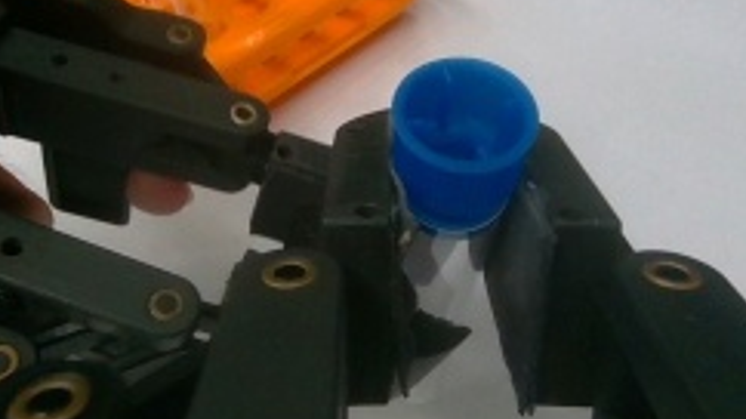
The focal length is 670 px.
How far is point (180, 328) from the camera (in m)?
0.09
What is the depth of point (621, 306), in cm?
6.9
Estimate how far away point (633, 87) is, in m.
0.28
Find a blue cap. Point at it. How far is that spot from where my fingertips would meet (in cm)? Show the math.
Where the fingertips would meet: at (428, 186), depth ≈ 11.2 cm
Blue cap: at (463, 143), depth ≈ 9.5 cm
Ahead = object depth - fingertip depth = 9.5 - 11.2 = -1.7 cm
Right of the fingertips ≈ 0.4 cm
Down from the fingertips ≈ -0.7 cm
Total distance = √(ahead² + right² + down²) = √((-1.7)² + 0.4² + (-0.7)²) = 1.9 cm
